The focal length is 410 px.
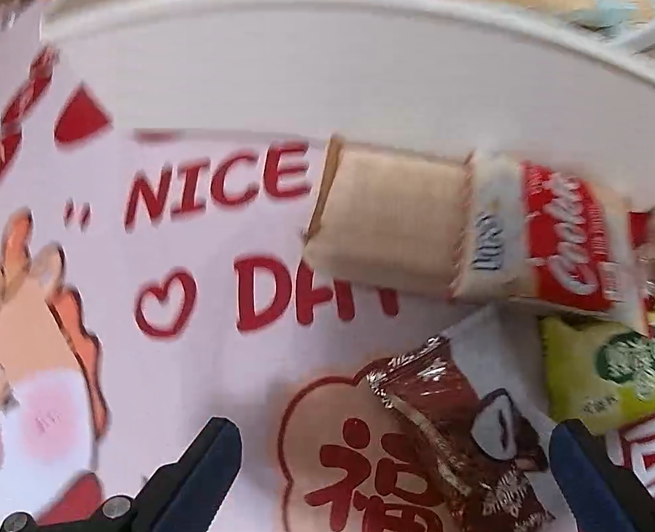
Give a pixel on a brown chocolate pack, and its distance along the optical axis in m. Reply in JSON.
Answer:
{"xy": [460, 438], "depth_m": 0.117}

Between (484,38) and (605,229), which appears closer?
(484,38)

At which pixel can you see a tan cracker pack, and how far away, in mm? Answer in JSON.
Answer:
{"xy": [394, 214], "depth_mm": 150}

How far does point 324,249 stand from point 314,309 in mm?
23

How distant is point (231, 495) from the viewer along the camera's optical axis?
126mm

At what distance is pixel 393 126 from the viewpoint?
15.6cm

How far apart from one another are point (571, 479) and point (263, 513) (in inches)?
3.98

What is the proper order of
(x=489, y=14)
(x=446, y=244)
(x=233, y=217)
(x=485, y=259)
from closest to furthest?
1. (x=489, y=14)
2. (x=485, y=259)
3. (x=446, y=244)
4. (x=233, y=217)

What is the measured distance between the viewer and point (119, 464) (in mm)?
133

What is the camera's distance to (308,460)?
0.424 ft

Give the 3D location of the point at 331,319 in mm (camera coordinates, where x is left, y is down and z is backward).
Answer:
(-1, 20, -150)

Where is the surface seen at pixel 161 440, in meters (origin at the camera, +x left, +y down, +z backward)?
(0.065, 0.063, -0.136)

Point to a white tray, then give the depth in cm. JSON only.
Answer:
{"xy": [367, 62], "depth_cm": 12.7}

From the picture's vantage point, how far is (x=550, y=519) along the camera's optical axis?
0.107 metres

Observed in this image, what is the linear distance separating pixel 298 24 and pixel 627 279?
14.2cm

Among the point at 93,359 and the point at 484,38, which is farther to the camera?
the point at 93,359

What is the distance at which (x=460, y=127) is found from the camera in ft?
0.476

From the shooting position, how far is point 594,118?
115 millimetres

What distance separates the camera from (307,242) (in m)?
0.149

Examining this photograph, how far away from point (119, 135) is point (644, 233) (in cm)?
28.0
